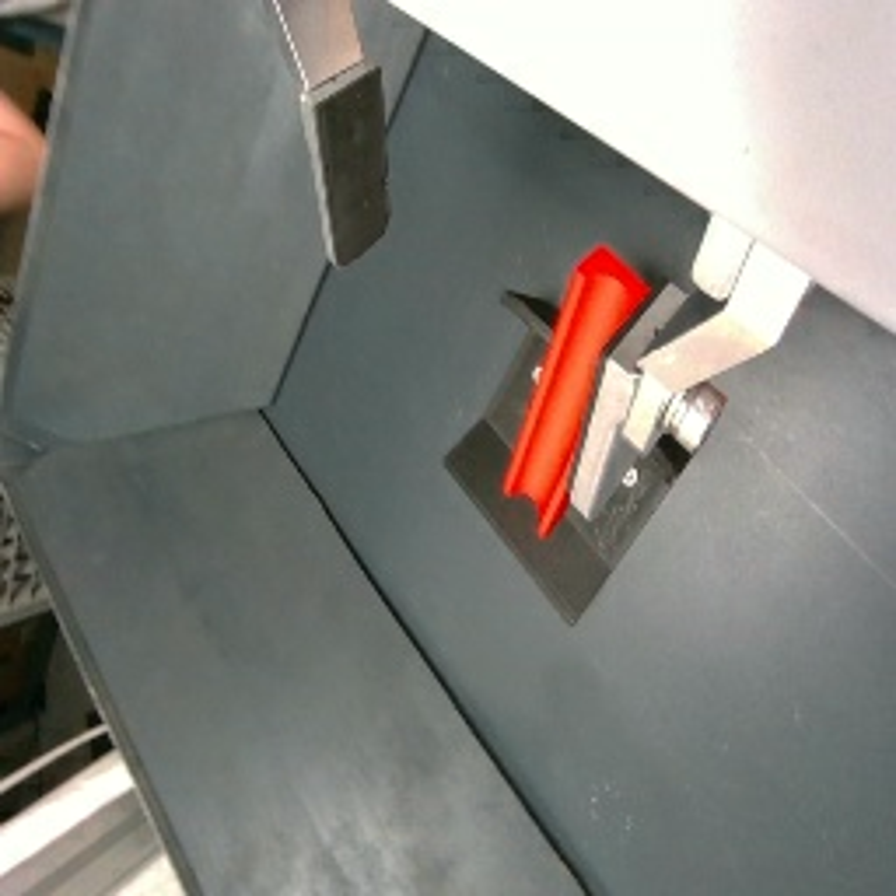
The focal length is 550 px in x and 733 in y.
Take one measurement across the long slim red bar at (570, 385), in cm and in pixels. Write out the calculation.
Real span ≈ 14.2 cm
Edges: (529, 493), (619, 262)
Span in pixels = √((619 - 529)² + (493 - 262)²) = 248 px
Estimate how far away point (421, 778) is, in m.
0.41
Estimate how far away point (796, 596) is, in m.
0.31
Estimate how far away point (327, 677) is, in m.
0.43
